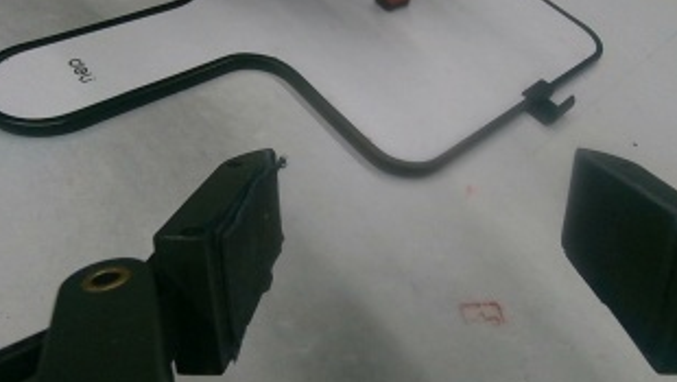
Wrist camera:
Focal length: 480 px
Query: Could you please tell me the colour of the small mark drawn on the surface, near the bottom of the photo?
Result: Red
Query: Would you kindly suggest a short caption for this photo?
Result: Gripper jaws above a pale surface
Query: depth of the spot at <507, 86> relative to the spot at <99, 151>, how much more
Result: around 44 mm
Query: Which is closer: the small black clip near <549, 101>, the red scribble near <483, 311>?
Result: the red scribble
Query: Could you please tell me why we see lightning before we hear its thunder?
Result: Light travels much faster through air than sound does.
Query: Quick one: the spot at <553, 156> nearer the lens than the spot at <18, 118>? Return a boolean.
Result: false
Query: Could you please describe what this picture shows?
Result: Two dark gripper jaws are open over a pale surface with a faint red mark, and beyond them lies a flat white item with a curvy black rim and the word "deli" on it.
